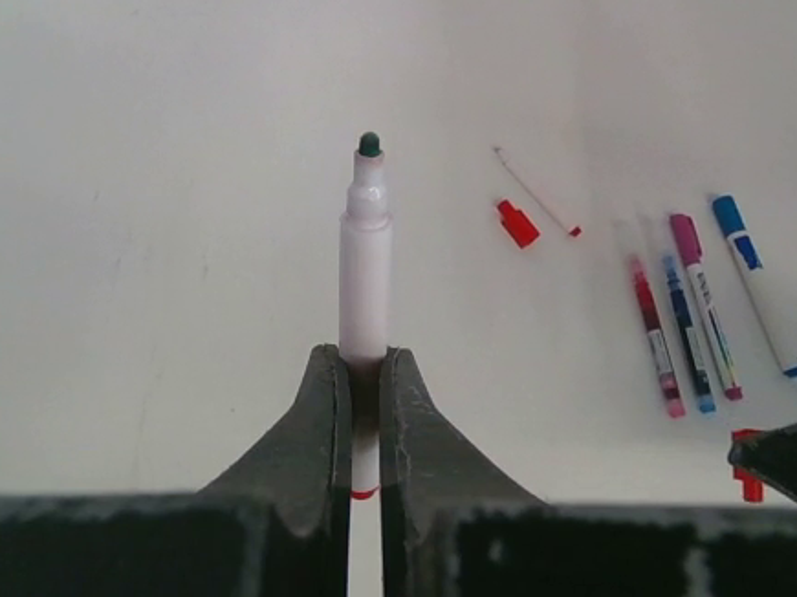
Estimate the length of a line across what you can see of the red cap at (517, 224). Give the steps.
True span ≈ 3.4 cm
Opposite edges: (501, 202), (531, 242)
Span in the image = √((531 − 501)² + (242 − 202)²) = 50 px
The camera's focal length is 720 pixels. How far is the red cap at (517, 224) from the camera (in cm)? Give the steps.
Depth = focal length × true span / span in the image = 720 × 3.4 / 50 = 49.0 cm
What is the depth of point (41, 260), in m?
0.39
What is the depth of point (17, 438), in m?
0.35
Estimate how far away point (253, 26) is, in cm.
50.1
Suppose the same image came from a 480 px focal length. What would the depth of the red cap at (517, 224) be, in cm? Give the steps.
Depth = focal length × true span / span in the image = 480 × 3.4 / 50 = 32.6 cm
